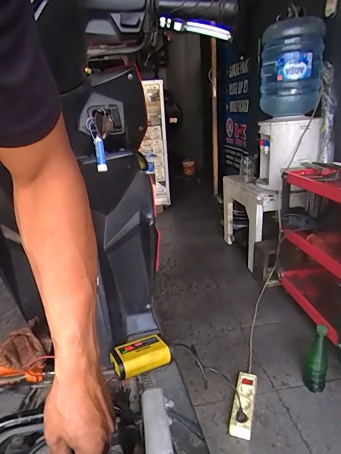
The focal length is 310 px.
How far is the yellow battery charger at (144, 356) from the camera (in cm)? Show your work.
Opposite edges: (113, 367), (168, 346)
Real size ~ 13.1 cm
Apparent size = sqrt((168 - 113)**2 + (367 - 346)**2) = 59 px
Depth = focal length * real size / apparent size = 310 * 13.1 / 59 = 68.8 cm
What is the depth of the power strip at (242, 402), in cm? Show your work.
Opposite edges: (247, 373), (239, 438)
Real size ~ 19.2 cm
Apparent size = sqrt((247 - 239)**2 + (438 - 373)**2) = 65 px
Depth = focal length * real size / apparent size = 310 * 19.2 / 65 = 91.6 cm
